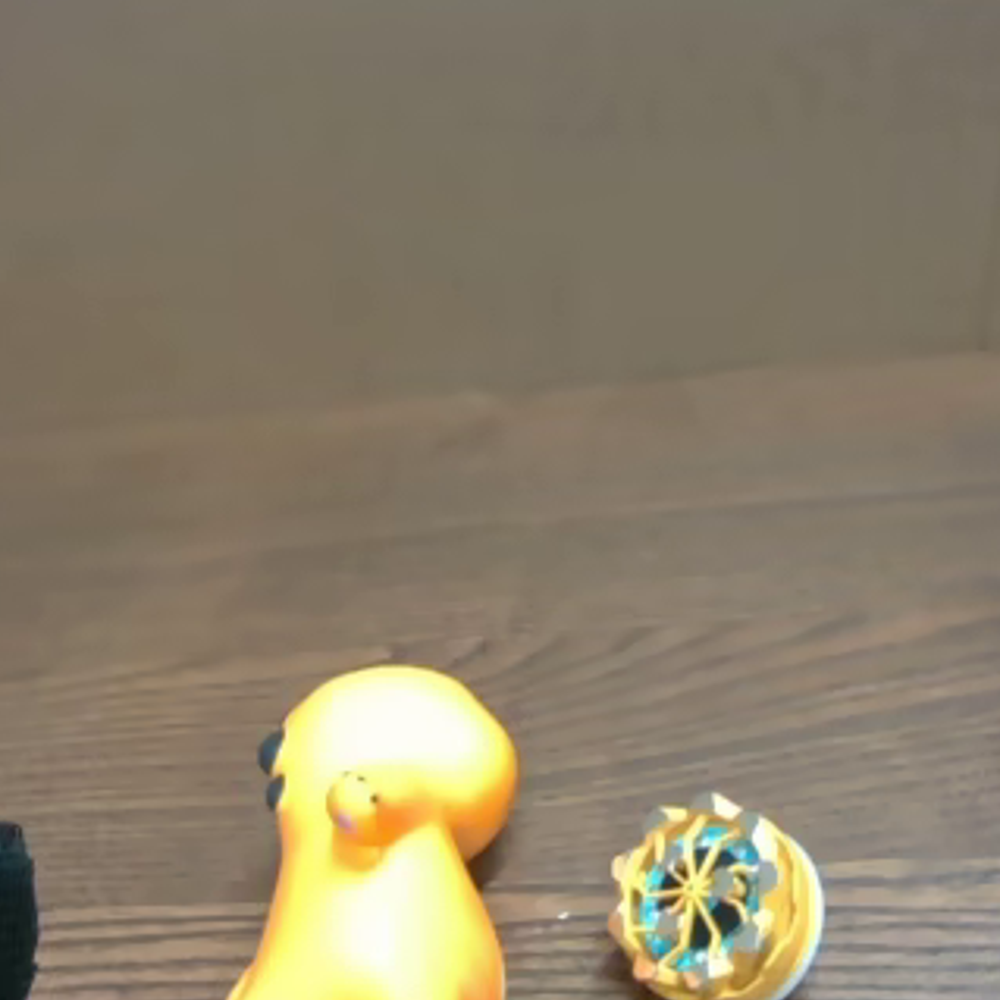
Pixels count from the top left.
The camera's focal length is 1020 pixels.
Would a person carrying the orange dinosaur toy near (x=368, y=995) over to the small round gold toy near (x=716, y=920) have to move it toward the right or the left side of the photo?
Right.
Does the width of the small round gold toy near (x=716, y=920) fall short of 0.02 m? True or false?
False.
